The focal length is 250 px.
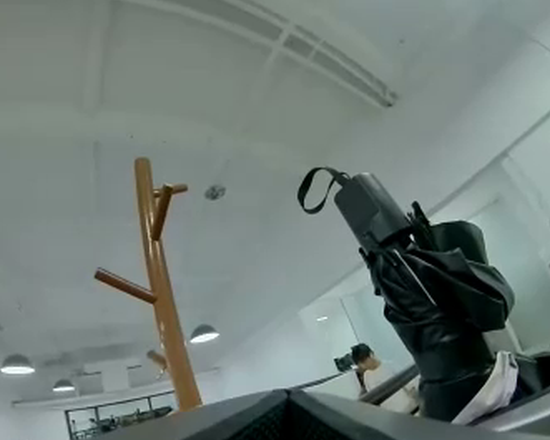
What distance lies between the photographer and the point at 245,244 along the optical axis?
4.234 meters

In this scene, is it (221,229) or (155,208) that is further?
(221,229)

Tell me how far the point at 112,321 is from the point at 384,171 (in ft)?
18.180

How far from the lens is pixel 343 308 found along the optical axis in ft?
15.952

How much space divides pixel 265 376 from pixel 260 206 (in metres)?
3.743

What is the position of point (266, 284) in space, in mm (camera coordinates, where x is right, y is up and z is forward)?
(-149, -1117, 4225)

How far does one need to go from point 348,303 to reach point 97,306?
4.914 meters

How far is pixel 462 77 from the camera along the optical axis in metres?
2.113

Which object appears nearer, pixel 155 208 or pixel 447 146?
pixel 155 208

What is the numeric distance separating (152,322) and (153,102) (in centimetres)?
465.5

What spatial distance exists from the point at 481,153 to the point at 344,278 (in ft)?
6.798

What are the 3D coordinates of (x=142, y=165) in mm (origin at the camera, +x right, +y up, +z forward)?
(-262, 115, 474)

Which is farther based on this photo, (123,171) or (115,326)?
(115,326)

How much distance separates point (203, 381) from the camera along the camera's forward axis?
575.4 cm

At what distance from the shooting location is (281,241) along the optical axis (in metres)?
3.939

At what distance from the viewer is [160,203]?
38.0 centimetres

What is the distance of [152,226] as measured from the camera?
1.279 feet

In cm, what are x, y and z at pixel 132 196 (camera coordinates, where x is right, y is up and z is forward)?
(-167.2, 31.5, 278.5)

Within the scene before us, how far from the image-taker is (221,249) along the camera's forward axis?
407.0 cm

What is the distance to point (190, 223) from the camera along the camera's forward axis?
134.30 inches

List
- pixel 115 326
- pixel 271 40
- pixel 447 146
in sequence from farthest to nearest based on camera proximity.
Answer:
pixel 115 326, pixel 447 146, pixel 271 40

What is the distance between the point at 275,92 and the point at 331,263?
2144 millimetres

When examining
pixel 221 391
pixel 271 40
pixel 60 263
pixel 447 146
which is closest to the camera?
pixel 271 40
